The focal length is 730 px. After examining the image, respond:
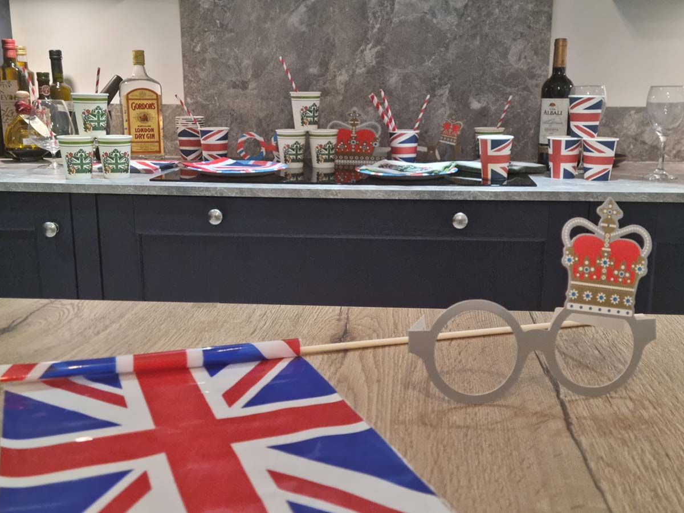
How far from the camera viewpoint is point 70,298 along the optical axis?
1999mm

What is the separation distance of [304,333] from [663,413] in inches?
15.4

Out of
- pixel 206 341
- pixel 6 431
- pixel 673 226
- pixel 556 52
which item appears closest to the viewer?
pixel 6 431

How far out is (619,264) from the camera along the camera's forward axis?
0.71 meters

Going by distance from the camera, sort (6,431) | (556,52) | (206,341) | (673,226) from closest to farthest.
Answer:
(6,431), (206,341), (673,226), (556,52)

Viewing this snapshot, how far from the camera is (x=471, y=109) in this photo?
2.36 metres

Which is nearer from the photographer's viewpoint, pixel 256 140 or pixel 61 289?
pixel 61 289

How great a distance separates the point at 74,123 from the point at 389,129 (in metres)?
0.94

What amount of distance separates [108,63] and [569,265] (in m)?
2.12

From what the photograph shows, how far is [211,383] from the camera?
0.71 metres

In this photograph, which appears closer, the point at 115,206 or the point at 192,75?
the point at 115,206

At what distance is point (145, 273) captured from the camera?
1939 millimetres

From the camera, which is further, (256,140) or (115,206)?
(256,140)

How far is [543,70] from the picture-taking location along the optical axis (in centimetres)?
232

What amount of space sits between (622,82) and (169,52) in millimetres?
1490

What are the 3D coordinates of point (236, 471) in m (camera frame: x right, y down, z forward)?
(-0.08, 0.16, 0.55)

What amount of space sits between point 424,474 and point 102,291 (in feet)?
5.17

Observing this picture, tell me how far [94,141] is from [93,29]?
0.62 metres

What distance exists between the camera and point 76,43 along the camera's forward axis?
2463 millimetres

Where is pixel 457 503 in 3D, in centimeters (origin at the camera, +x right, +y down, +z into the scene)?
(8, 18, 52)

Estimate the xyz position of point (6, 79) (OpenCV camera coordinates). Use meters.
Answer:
(-1.08, -0.57, 2.33)

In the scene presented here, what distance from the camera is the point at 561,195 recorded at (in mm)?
1762

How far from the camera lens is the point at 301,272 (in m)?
1.89
